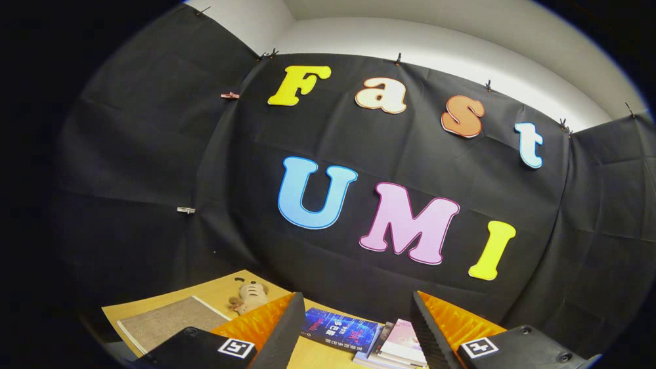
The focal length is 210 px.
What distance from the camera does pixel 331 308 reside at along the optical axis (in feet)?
2.69

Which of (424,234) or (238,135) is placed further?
(238,135)

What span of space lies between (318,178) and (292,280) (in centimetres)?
55.6

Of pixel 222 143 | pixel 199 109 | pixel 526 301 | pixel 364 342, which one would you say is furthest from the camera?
pixel 222 143

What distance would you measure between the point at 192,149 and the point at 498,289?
1.78 metres

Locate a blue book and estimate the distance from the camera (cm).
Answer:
[338, 328], 53.9 cm

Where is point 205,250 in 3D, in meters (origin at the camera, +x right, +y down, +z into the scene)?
(-0.756, 0.414, 1.089)

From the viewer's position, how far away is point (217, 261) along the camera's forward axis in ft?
3.58

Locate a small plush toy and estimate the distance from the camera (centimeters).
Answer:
(249,297), 61.0 centimeters

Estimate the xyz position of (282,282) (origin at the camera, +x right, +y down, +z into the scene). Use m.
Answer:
(-0.243, 0.540, 0.953)

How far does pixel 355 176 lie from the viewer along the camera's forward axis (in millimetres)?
917

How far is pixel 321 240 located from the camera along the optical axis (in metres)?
0.90

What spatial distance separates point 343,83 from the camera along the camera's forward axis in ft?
3.47

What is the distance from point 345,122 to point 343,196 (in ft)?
1.34

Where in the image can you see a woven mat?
(163, 324)

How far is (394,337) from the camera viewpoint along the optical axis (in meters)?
0.46

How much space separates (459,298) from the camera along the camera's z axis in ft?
2.23

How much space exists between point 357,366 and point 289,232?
70.0cm

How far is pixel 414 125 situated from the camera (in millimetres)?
892

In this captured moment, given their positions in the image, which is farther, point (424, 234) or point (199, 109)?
point (199, 109)
